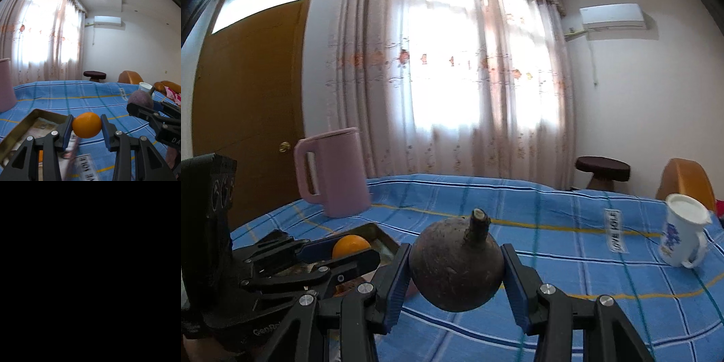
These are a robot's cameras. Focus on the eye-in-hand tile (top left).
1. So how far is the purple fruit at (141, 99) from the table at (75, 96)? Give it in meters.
0.317 meters
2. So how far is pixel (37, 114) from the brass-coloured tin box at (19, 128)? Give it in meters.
0.079 meters
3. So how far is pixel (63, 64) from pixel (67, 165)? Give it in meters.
1.785 meters
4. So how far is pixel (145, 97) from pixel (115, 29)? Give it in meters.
2.728 meters
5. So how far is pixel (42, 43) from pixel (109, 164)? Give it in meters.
1.434 meters
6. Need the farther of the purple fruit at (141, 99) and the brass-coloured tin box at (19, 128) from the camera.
the brass-coloured tin box
